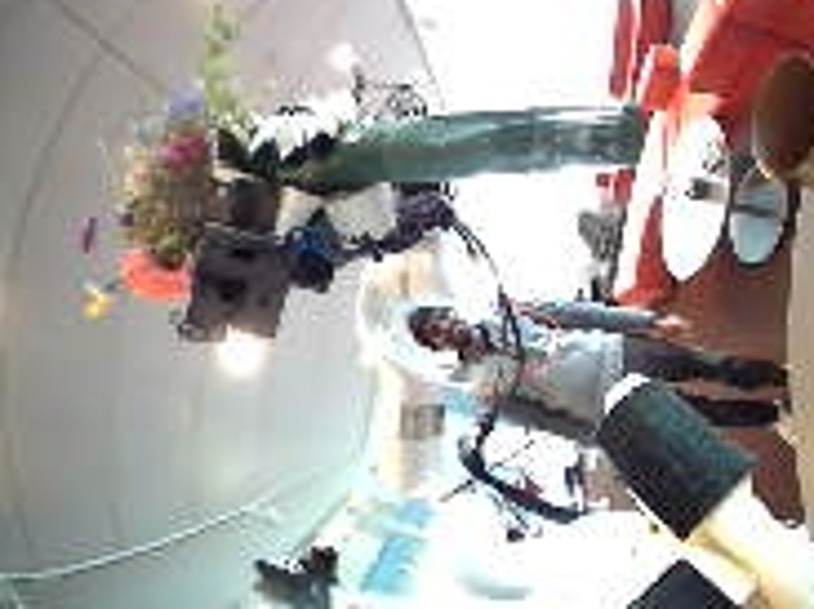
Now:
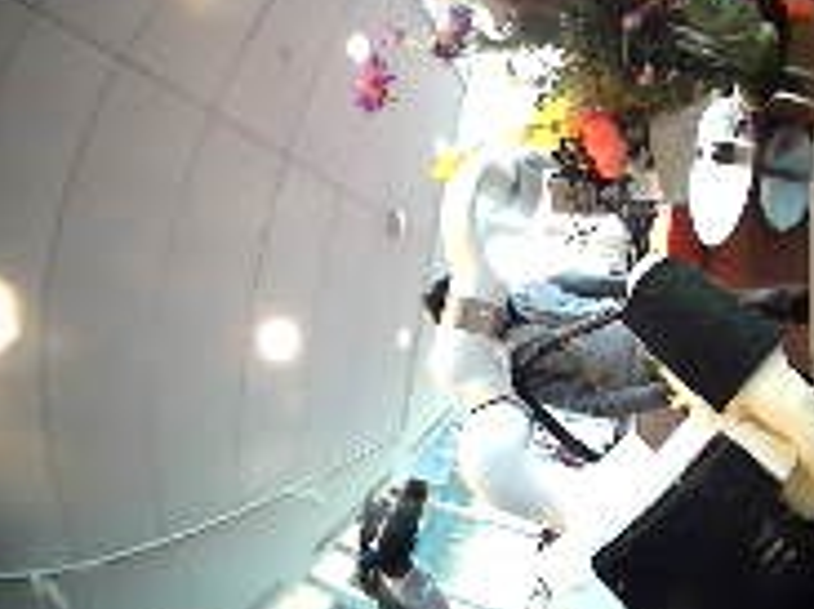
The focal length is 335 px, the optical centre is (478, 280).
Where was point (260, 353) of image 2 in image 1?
[223, 367]
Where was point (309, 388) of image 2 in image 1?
[269, 406]
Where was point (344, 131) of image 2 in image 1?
hidden
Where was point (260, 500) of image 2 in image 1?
[217, 517]
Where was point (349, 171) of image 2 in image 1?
hidden
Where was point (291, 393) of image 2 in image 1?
[252, 409]
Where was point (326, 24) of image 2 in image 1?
[314, 31]
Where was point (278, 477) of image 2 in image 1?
[235, 495]
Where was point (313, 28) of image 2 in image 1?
[301, 36]
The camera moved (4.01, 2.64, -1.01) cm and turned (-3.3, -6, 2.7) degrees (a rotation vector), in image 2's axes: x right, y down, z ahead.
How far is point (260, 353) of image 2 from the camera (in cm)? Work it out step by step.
Match in image 1: (223, 367)
Lens distortion: too large to triangulate
Depth ≈ 191.2 cm
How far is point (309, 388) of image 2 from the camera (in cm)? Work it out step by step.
Match in image 1: (269, 406)
Lens distortion: too large to triangulate
Depth ≈ 235.7 cm
